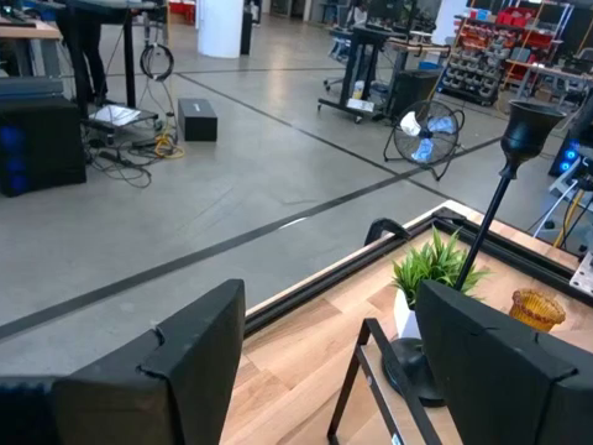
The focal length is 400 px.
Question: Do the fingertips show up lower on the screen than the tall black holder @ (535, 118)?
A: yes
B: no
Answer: A: yes

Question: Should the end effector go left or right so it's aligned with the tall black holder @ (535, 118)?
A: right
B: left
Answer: A: right

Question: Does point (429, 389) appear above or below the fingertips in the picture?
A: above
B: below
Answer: B: below

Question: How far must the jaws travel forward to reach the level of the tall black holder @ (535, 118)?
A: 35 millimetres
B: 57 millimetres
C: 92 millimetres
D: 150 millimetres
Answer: D: 150 millimetres

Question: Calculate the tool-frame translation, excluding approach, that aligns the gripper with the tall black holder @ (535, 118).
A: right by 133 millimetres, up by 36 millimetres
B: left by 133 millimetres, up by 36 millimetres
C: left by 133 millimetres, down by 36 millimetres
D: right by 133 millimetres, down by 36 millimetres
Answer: A: right by 133 millimetres, up by 36 millimetres

